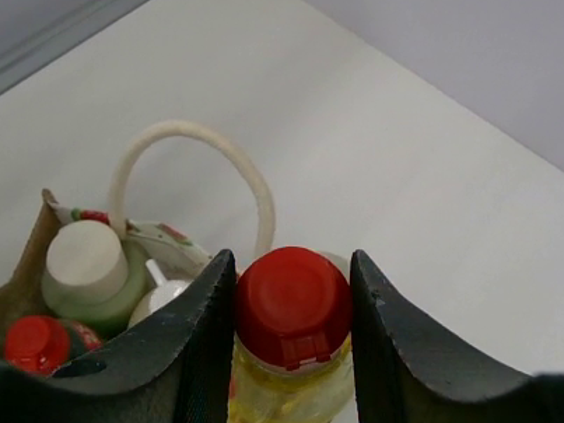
The surface at <182, 206> vs the surface at <137, 314>: is the first one nearer the camera? Answer yes or no.
No
Depth reading at the surface at <445, 355>, in cm?
7.8
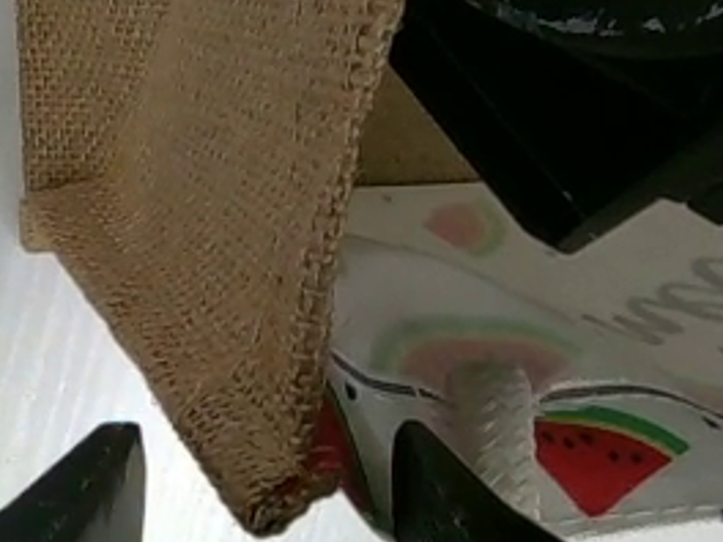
The surface at <688, 450> vs the surface at <718, 316>: is the first one nearer the camera? Answer yes or no.
Yes
Depth reading at the surface at <357, 42>, in cm?
13.2
